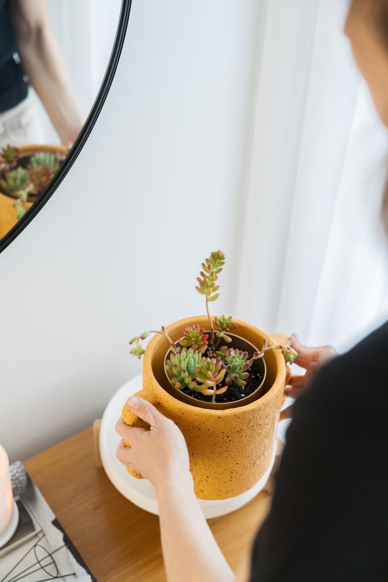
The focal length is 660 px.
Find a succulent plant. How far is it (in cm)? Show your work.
Location: (199, 344)
Endpoints: (212, 401), (213, 252)
Size in pixels = sqrt((213 - 212)^2 + (401 - 252)^2) = 149 px
Physical size ≈ 19.0 cm
Depth = focal length * physical size / size in pixels = 660 * 19.0 / 149 = 84.2 cm
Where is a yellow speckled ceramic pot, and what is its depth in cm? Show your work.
Location: (218, 430)
Endpoints: (171, 324), (252, 486)
Size in pixels = sqrt((252 - 171)^2 + (486 - 324)^2) = 181 px
Physical size ≈ 22.4 cm
Depth = focal length * physical size / size in pixels = 660 * 22.4 / 181 = 81.7 cm
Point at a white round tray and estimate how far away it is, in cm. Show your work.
Location: (145, 486)
Endpoints: (99, 432), (230, 511)
Size in pixels = sqrt((230 - 99)^2 + (511 - 432)^2) = 153 px
Physical size ≈ 21.6 cm
Depth = focal length * physical size / size in pixels = 660 * 21.6 / 153 = 93.2 cm
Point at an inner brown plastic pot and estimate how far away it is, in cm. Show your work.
Location: (221, 405)
Endpoints: (171, 395), (264, 362)
Size in pixels = sqrt((264 - 171)^2 + (395 - 362)^2) = 99 px
Physical size ≈ 12.4 cm
Depth = focal length * physical size / size in pixels = 660 * 12.4 / 99 = 82.7 cm
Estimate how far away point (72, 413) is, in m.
1.07
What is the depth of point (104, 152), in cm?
90.5
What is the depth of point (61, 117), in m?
0.80
